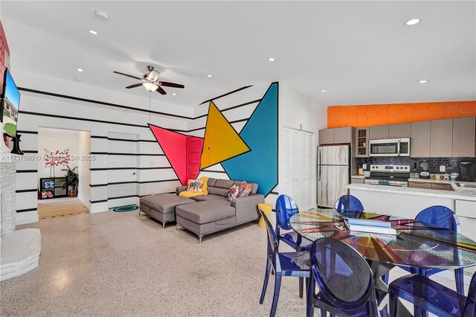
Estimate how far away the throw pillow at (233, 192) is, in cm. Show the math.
Endpoints: (235, 184), (229, 200)
True size ≈ 37.3 cm
Apparent size = √((235 − 229)² + (200 − 184)²) = 17 px
Focal length ≈ 210 px
Distance = focal length × true size ÷ apparent size = 210 × 37.3 ÷ 17 = 460.8 cm
